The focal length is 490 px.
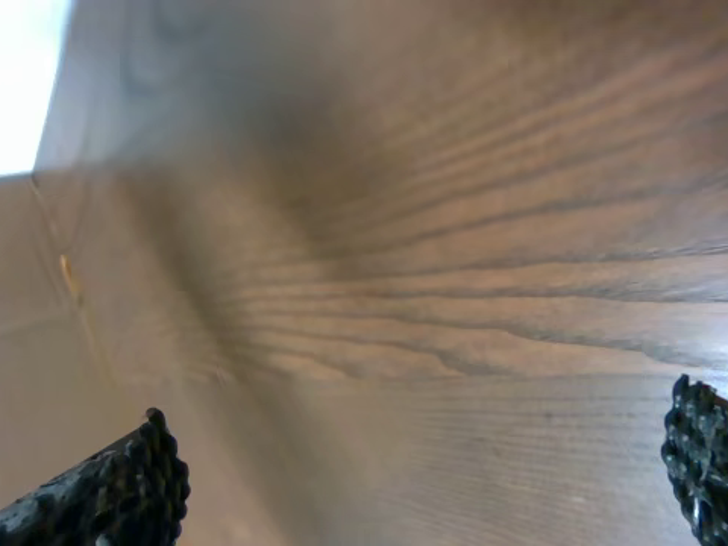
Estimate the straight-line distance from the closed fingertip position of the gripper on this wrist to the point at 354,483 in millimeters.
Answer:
243

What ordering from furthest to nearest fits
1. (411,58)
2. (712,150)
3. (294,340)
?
(294,340) > (411,58) > (712,150)

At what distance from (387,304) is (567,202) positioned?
0.107 meters

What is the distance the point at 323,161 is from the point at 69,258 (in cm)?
69.5

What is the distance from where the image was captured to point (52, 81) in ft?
1.820

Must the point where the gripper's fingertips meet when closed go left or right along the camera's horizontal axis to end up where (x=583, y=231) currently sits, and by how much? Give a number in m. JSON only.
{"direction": "right", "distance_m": 0.062}

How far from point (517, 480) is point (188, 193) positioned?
29.6 cm

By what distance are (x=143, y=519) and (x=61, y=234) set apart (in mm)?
802

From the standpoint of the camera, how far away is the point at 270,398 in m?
0.375

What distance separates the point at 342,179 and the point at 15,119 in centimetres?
56.6

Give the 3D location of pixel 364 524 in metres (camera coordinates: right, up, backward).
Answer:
(0.001, -0.164, -0.322)

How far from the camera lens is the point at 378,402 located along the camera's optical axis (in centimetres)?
26.8

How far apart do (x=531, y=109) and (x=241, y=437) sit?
38.9 centimetres

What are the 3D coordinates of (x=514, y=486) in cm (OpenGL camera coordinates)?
(6.6, -9.3, -20.9)

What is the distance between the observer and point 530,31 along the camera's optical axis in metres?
0.147

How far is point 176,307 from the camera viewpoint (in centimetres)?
47.1

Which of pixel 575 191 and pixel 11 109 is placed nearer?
pixel 575 191

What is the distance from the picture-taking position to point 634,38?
125mm

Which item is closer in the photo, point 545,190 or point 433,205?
point 545,190

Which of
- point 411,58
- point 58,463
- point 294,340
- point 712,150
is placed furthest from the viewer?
point 58,463

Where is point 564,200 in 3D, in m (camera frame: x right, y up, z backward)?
(0.065, 0.023, -0.154)

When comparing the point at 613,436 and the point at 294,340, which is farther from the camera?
the point at 294,340

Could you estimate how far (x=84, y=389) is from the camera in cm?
80.6

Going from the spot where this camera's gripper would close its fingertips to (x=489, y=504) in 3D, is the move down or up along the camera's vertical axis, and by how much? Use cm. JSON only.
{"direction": "down", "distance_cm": 7.3}

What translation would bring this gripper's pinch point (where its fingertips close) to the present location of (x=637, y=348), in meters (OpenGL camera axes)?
(0.079, 0.010, -0.055)

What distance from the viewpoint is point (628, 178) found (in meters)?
0.137

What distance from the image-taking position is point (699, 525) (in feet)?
0.250
